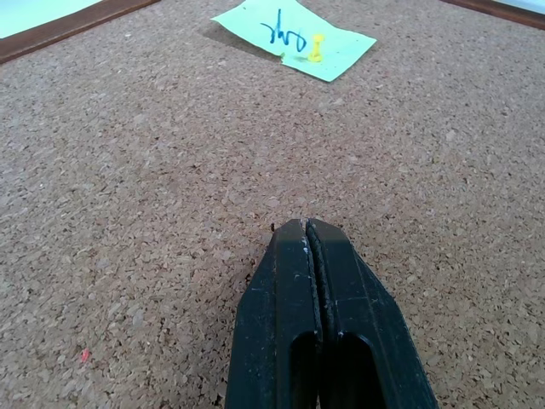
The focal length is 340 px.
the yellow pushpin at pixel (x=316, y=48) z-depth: 7 inches
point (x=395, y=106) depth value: 6 inches
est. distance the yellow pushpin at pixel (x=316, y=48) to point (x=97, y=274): 6 inches
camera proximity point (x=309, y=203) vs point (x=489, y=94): Point (x=309, y=203)
